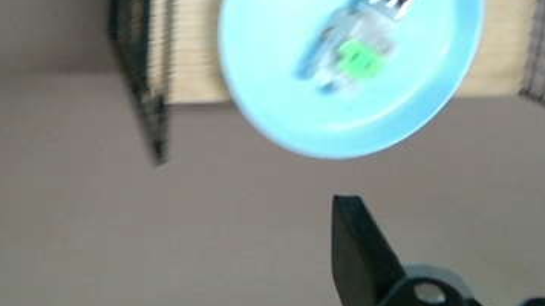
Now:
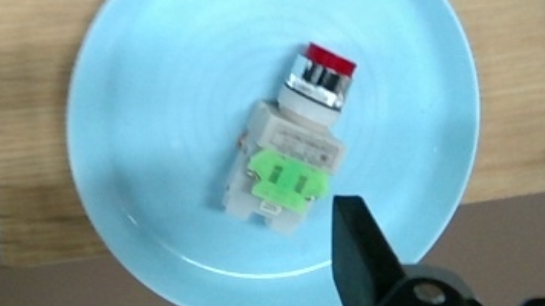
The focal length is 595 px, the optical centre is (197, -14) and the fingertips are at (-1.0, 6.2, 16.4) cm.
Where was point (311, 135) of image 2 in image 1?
[381, 34]
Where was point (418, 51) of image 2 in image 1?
out of view
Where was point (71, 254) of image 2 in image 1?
[199, 97]
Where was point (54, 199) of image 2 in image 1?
[195, 58]
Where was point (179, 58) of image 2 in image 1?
out of view
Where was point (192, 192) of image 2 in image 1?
[288, 64]
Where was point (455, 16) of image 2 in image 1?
out of view
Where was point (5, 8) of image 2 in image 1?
out of view
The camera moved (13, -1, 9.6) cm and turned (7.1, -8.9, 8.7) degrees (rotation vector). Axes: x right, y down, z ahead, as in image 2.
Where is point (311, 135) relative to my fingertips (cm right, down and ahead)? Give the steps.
Match in image 1: (381, 34)
Lens distortion: small
With the camera's turn undone = (381, 34) rotated by (-7.1, 8.9, -8.7) degrees = (503, 76)
Disparity in x = 503 - 311 = 192 px
Pixels from centre = 503 - 197 = 306 px
Depth = (focal length * move right - pixels from centre * move ahead) / disparity = (595 * 13 - 306 * 9.6) / 192 = (7735 - 2937.6) / 192 = 4797.4 / 192 = 25.0 cm
Right of the camera = (x - centre x) * depth / focal length = (311 - 197) * 25.0 / 595 = 4.8 cm
Down from the camera = (y - centre y) * depth / focal length = (135 - (-14)) * 25.0 / 595 = 6.3 cm
From the fingertips = (right, down, depth) - fingertips = (4.8, 6.3, 25.0) - (-1.0, 6.2, 16.4) = (5.8, 0.1, 8.6) cm
If I closed now, would that point be between the fingertips? no
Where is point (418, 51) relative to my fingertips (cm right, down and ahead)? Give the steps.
Match in image 1: out of view, so can't triangulate
Depth ~ 28.0 cm
Right of the camera = (x - centre x) * depth / focal length = (418 - 197) * 28.0 / 595 = 10.4 cm
Down from the camera = (y - centre y) * depth / focal length = (51 - (-14)) * 28.0 / 595 = 3.1 cm
From the fingertips = (right, down, depth) - fingertips = (10.4, 3.1, 28.0) - (-1.0, 6.2, 16.4) = (11.4, -3.1, 11.6) cm
If I closed now, would that point be between the fingertips? no
